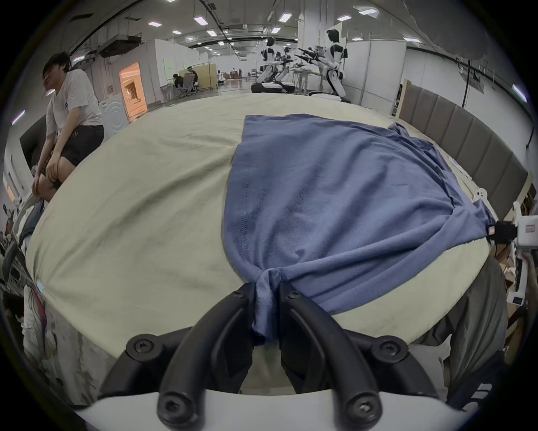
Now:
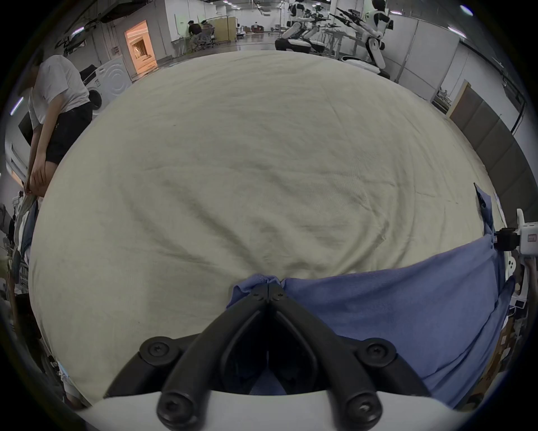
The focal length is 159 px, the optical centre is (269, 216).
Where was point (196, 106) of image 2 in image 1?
[206, 119]
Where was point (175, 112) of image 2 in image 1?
[195, 121]
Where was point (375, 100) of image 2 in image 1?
[307, 109]
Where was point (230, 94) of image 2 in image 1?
[223, 114]
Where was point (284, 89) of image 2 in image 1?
[251, 110]
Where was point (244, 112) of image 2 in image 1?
[231, 118]
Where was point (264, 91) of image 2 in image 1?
[241, 112]
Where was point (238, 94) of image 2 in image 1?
[228, 114]
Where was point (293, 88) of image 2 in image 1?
[256, 110]
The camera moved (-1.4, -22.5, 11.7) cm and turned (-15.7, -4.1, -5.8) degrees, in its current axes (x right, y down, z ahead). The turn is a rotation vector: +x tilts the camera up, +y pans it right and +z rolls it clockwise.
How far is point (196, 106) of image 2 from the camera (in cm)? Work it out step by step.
Match in image 1: (206, 119)
Lens distortion: too large to triangulate
Depth by eye ~ 18.0 cm
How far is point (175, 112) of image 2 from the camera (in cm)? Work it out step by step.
Match in image 1: (195, 121)
Lens distortion: too large to triangulate
Depth by eye ~ 17.7 cm
